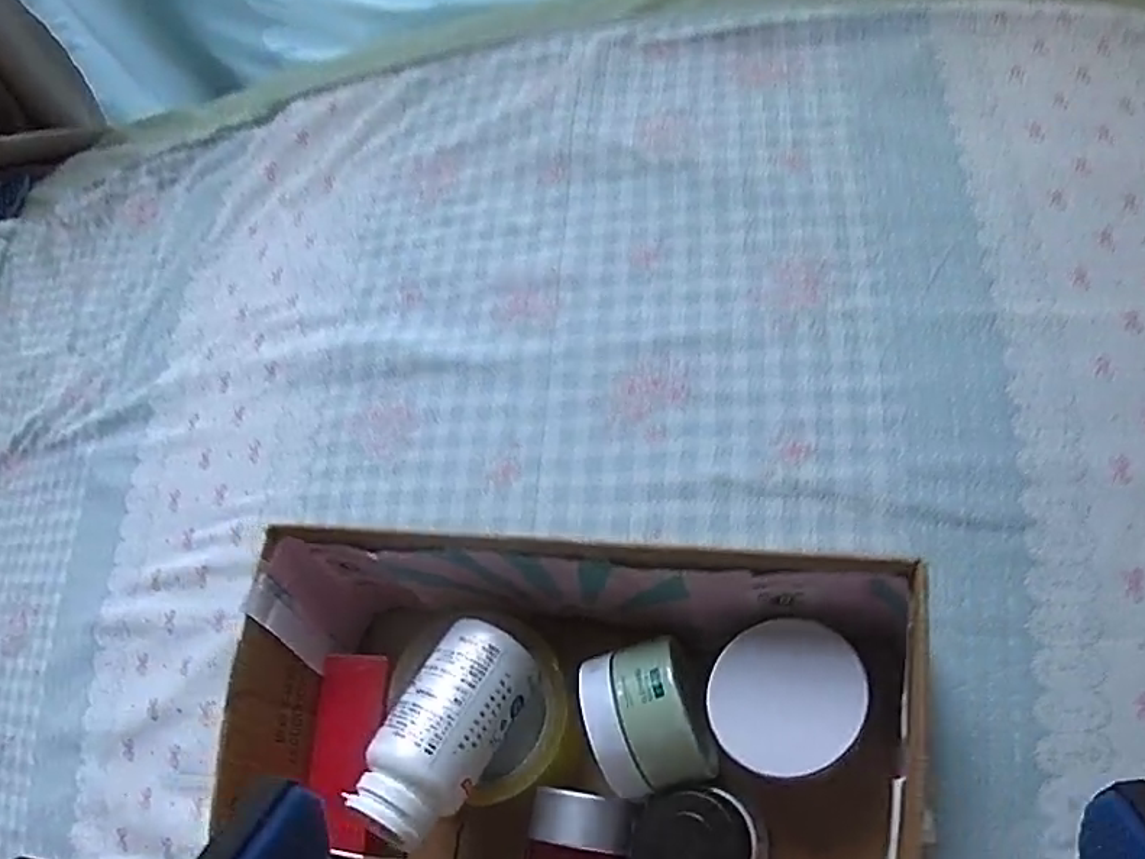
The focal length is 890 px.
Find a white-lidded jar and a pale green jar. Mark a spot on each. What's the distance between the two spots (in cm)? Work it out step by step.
White-lidded jar: at (788, 697), depth ≈ 37.3 cm
Pale green jar: at (643, 713), depth ≈ 37.3 cm
Gap in the image plane ≈ 6.2 cm
Depth gap = 37.3 − 37.3 = 0.0 cm
Distance = √(gap in the image plane² + depth gap²) = √(6.2² + 0.0²) = 6.2 cm
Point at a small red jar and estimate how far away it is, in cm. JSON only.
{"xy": [579, 835], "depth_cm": 37.6}
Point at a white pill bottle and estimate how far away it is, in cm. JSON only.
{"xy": [450, 722], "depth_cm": 37.7}
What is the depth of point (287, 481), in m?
0.542
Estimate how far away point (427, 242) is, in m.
0.590
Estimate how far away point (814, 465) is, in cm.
46.4
